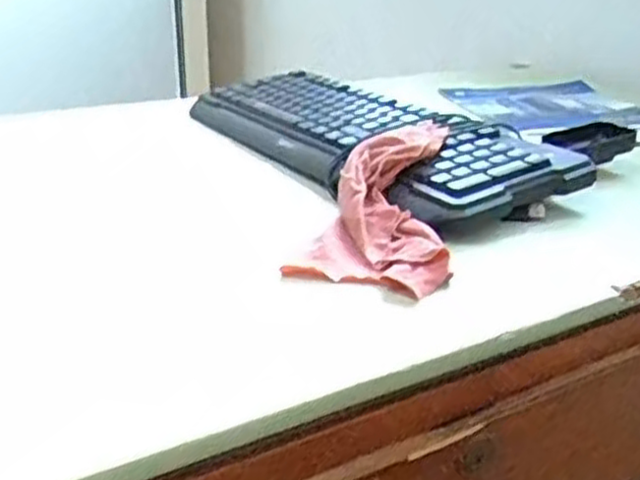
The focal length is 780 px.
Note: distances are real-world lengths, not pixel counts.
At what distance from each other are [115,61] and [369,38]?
0.603 meters

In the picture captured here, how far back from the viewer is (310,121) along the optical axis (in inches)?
28.92

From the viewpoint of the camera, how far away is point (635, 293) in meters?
0.478

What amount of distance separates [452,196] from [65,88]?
1498 mm

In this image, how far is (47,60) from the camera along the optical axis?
1814 mm

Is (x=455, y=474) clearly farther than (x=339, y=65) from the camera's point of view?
No

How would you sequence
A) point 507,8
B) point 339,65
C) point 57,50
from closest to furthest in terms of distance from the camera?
point 507,8 < point 57,50 < point 339,65

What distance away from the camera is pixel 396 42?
1850 millimetres

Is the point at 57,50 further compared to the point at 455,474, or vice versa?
the point at 57,50

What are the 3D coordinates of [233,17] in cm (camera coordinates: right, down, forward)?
(-22.7, -58.7, 207.3)

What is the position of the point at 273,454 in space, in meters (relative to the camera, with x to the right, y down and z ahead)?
(-0.023, 0.105, 0.384)

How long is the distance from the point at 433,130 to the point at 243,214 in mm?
170

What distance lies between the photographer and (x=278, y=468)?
0.388 metres

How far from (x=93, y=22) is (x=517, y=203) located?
1.495m

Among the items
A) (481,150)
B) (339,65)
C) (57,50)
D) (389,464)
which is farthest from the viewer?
(339,65)

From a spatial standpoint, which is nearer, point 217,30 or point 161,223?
point 161,223

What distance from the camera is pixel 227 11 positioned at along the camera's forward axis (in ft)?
6.807

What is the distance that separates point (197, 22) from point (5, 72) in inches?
17.53

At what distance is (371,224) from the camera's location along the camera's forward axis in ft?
1.784

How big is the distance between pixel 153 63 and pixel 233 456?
1634 mm

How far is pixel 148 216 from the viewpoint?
63.1 cm

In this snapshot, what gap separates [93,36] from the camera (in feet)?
5.982

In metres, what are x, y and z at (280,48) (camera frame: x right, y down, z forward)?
(-0.103, -0.503, 2.060)
